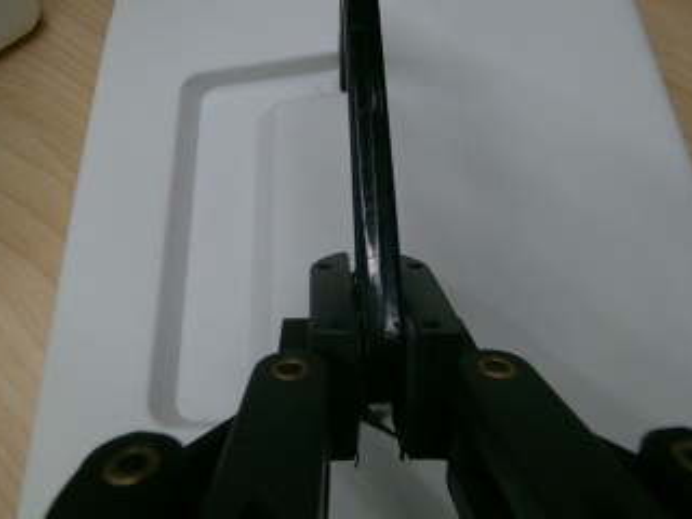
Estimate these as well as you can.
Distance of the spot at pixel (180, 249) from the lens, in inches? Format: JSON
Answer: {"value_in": 6.2}
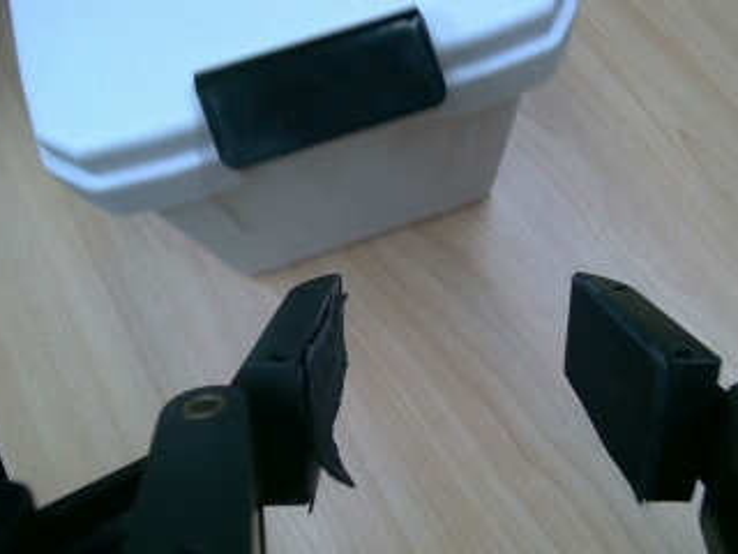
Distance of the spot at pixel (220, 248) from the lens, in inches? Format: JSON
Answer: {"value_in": 9.3}
